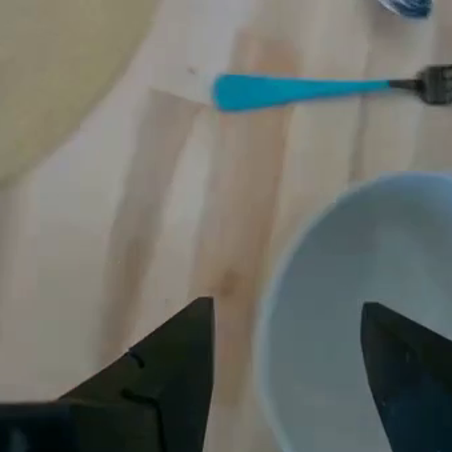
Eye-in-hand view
direction to move the teal handle to reach the white bowl seen at column 398, row 260, left or right: right
Toward the teal handle, the white bowl seen at column 398, row 260 must move in the image in this vertical direction: up.
